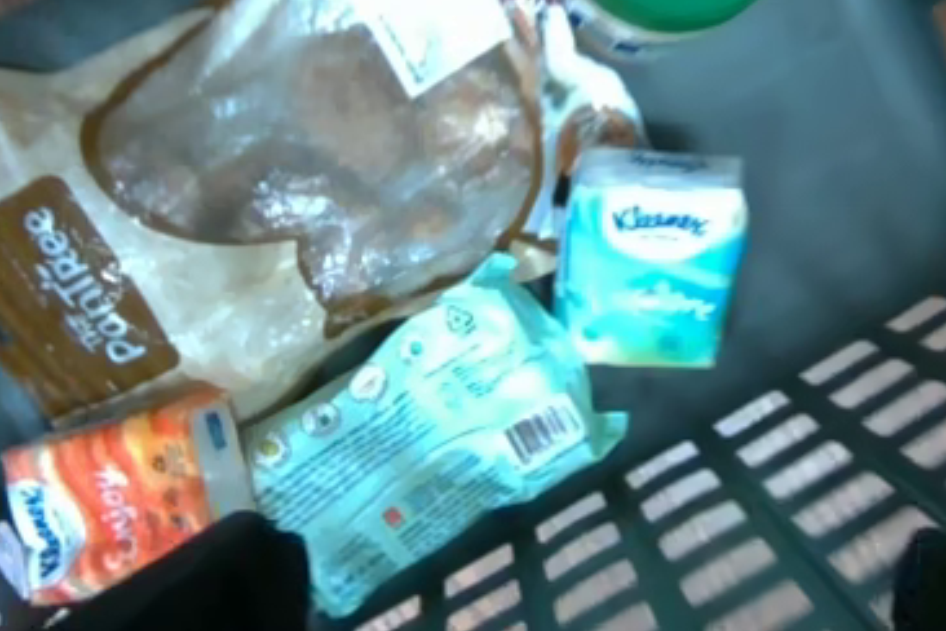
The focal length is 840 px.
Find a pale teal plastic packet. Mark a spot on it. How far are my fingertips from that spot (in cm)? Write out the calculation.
Where the fingertips would meet: pixel (580, 563), depth ~ 9.5 cm
Pale teal plastic packet: pixel (438, 448), depth ~ 28.9 cm
Ahead = object depth - fingertip depth = 28.9 - 9.5 = 19.4 cm
Right of the fingertips ~ -5.1 cm
Down from the fingertips ~ 2.9 cm
Distance = sqrt(ahead**2 + right**2 + down**2) = sqrt(19.4**2 + (-5.1)**2 + 2.9**2) = 20.3 cm
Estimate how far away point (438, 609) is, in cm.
28.3
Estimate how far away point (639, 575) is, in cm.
24.6
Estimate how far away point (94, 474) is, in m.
0.257
